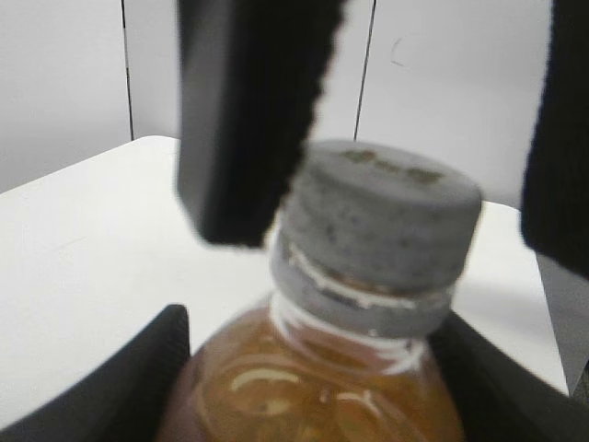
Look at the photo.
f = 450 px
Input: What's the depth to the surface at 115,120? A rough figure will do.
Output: Approximately 0.75 m
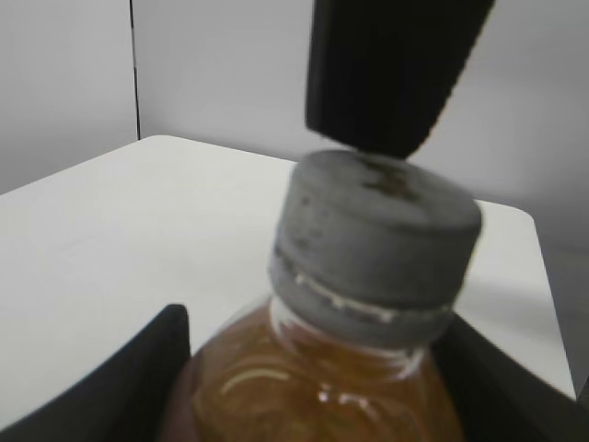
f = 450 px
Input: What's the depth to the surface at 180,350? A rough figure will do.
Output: Approximately 0.11 m
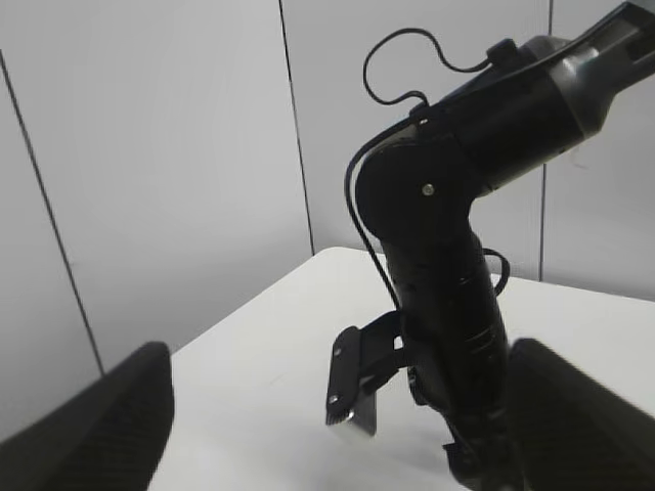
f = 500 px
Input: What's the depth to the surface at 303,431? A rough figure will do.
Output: Approximately 0.48 m
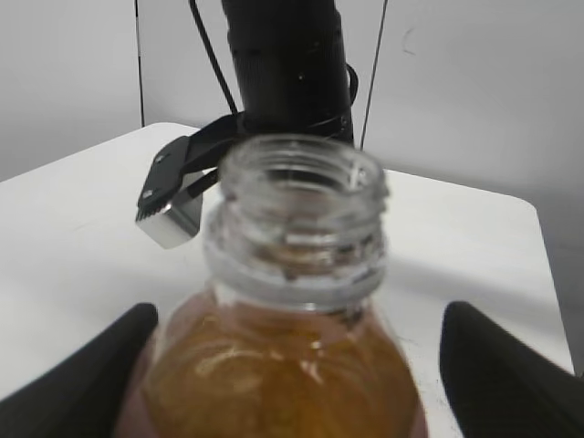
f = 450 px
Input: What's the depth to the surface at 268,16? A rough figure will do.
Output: Approximately 0.20 m
